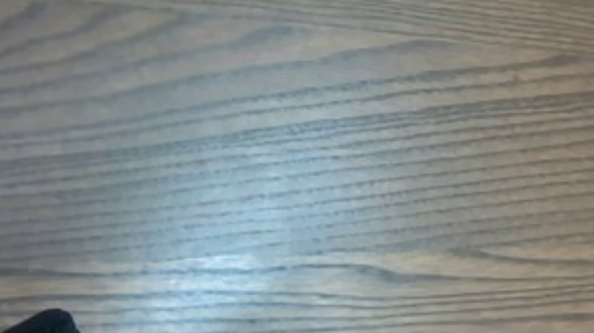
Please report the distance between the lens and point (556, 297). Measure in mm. 356 millimeters.
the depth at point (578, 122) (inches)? 15.1 inches.
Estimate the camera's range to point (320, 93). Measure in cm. 34.4 centimeters.
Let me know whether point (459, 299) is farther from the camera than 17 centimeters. Yes.
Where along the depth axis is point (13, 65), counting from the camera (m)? 0.311 meters.
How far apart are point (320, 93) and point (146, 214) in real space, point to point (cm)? 10.3 centimeters.
